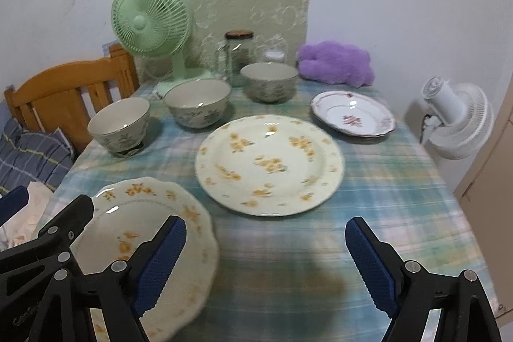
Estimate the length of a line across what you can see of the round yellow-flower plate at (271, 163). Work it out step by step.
Physical span ~ 20.6 cm
Edges: (194, 165), (344, 165)
Span in pixels = 344 - 194 = 150 px
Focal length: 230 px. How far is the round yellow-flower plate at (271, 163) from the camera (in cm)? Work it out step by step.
Depth = focal length * physical span / span in pixels = 230 * 20.6 / 150 = 31.6 cm
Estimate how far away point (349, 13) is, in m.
0.541
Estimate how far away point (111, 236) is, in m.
0.229
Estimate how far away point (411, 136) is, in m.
0.420
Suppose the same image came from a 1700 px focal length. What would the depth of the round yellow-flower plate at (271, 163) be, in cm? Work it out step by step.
Depth = focal length * physical span / span in pixels = 1700 * 20.6 / 150 = 233.5 cm
